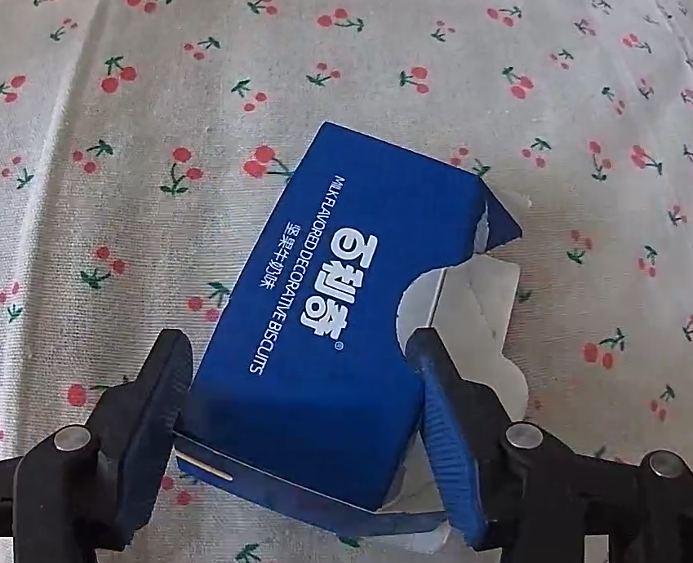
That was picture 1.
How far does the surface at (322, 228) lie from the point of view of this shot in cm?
11.5 centimetres
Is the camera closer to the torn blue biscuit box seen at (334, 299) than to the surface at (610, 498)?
no
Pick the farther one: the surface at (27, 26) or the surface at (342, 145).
the surface at (27, 26)
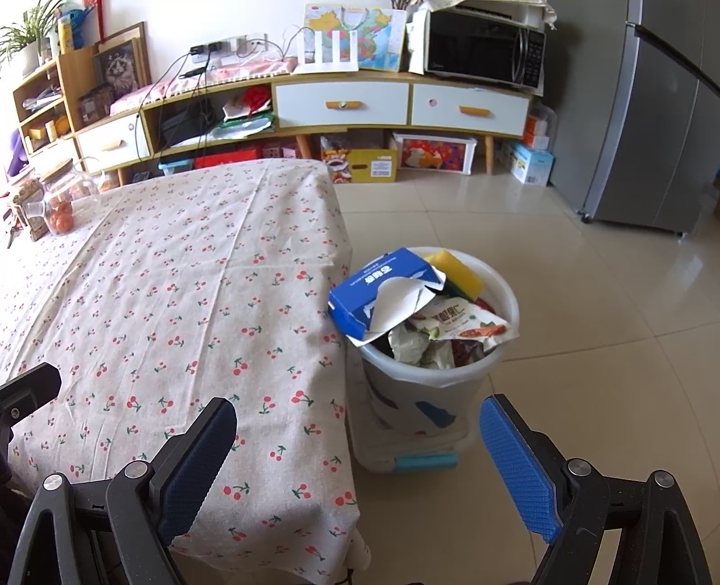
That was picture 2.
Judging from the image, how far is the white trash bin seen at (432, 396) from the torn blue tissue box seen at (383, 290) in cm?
12.4 centimetres
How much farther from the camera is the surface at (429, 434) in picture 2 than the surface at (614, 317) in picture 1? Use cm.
25.3 centimetres
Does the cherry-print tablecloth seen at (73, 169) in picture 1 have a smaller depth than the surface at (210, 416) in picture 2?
no
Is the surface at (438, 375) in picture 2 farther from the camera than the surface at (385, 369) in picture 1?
yes
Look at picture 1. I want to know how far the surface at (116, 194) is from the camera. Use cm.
14.0 centimetres
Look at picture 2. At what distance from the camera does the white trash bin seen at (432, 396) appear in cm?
32.0 centimetres
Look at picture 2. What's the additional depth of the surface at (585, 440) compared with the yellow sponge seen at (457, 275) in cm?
18.8 centimetres
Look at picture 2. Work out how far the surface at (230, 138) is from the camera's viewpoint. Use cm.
102.4 centimetres
